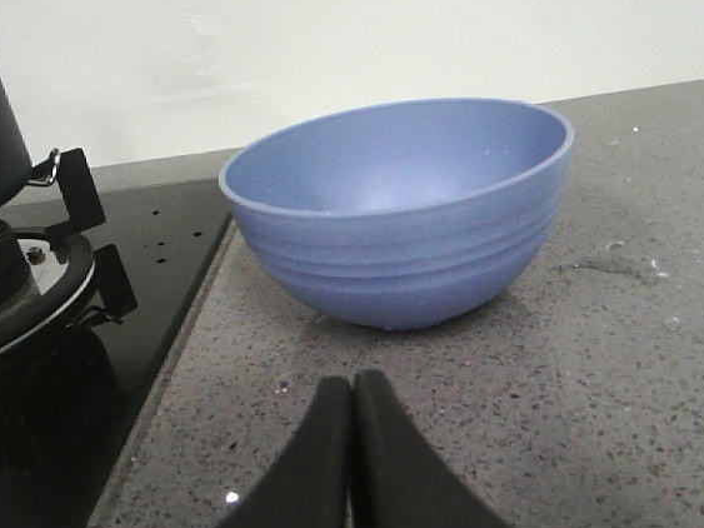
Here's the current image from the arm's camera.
Query: How far is the blue bowl at (402, 210) from me, looking through this camera?
Result: 203 mm
Query: How far into the scene is the speckled counter at (577, 378), counting from the camera?
Result: 226 mm
Query: Quick one: depth of point (61, 317)?
Result: 311 mm
